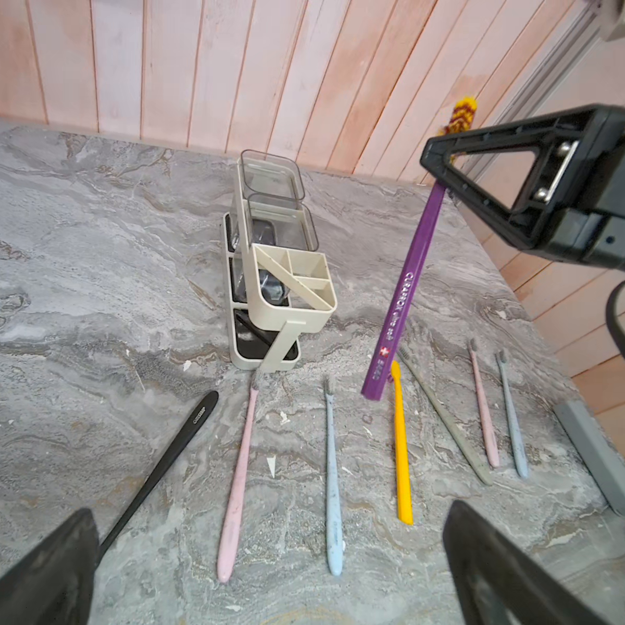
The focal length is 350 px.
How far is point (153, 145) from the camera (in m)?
0.556
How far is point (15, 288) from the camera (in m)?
0.367
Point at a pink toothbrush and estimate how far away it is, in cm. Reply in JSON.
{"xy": [472, 348], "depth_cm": 52.6}
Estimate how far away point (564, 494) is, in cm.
44.3
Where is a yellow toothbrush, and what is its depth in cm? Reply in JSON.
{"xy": [402, 500], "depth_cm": 36.2}
